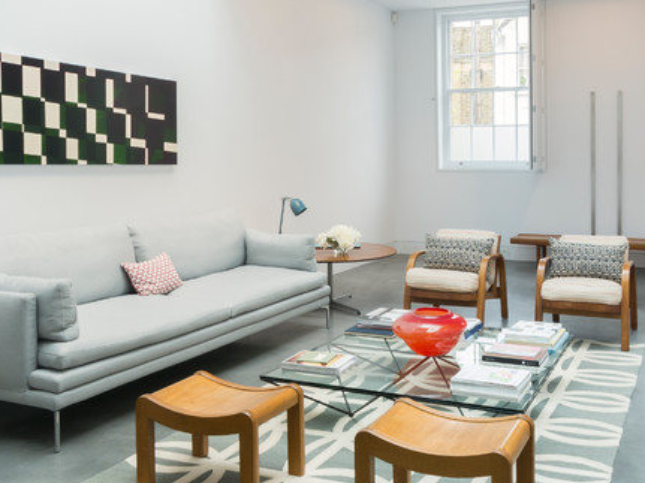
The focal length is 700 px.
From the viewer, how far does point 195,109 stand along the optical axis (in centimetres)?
599

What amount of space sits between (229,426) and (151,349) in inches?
48.9

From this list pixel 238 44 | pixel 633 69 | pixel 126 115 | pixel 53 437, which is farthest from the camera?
pixel 633 69

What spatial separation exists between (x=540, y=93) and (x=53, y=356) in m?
6.26

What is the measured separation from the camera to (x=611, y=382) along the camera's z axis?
4006 millimetres

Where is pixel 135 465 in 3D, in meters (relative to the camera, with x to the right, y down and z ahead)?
(-0.79, 0.96, 3.29)

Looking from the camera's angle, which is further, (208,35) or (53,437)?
(208,35)

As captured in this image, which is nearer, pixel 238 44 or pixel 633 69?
pixel 238 44

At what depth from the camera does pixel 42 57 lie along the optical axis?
15.3 ft

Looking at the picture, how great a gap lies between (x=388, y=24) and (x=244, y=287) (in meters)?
5.61

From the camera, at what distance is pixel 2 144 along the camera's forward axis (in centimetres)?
442

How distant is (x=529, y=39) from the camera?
7.90 metres

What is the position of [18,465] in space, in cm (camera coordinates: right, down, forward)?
(-131, 97, 339)

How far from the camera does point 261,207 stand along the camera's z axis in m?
6.85

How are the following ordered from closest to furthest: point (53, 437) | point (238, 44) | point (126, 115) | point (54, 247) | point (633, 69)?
point (53, 437) → point (54, 247) → point (126, 115) → point (238, 44) → point (633, 69)

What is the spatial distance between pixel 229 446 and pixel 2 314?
1.23m

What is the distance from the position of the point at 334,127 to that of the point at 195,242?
3166mm

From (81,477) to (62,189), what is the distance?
2259 mm

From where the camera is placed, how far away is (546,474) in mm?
2946

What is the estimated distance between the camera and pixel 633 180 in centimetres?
812

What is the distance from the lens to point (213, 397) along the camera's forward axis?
312 centimetres

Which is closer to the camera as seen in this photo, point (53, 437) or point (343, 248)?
point (53, 437)

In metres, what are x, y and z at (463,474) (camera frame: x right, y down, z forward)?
(0.46, 0.75, 2.30)
